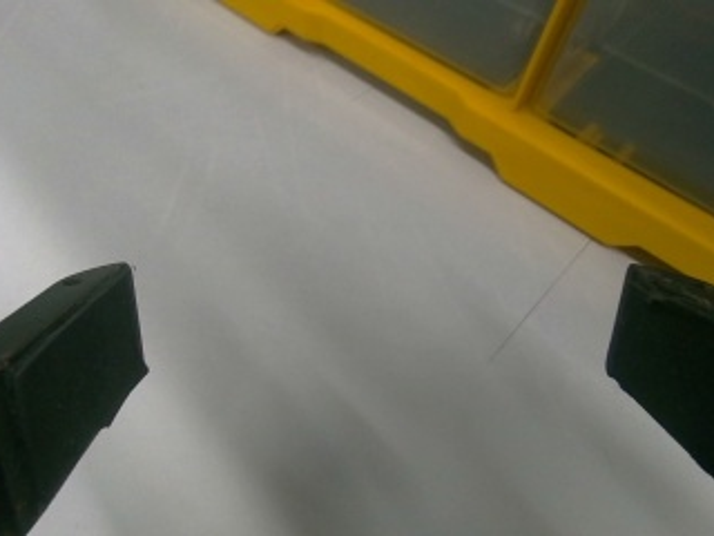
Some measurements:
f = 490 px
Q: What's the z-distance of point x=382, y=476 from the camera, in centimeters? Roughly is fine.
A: About 13 centimeters.
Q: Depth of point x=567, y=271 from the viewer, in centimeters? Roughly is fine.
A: Its depth is about 18 centimeters.
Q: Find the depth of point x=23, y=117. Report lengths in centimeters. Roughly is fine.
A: It's roughly 20 centimeters from the lens.
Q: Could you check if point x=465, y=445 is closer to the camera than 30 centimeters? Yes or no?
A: yes
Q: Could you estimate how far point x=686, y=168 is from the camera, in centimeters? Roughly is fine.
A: Somewhere near 17 centimeters.
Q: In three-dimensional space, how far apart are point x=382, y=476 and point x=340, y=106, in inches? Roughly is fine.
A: 6 inches
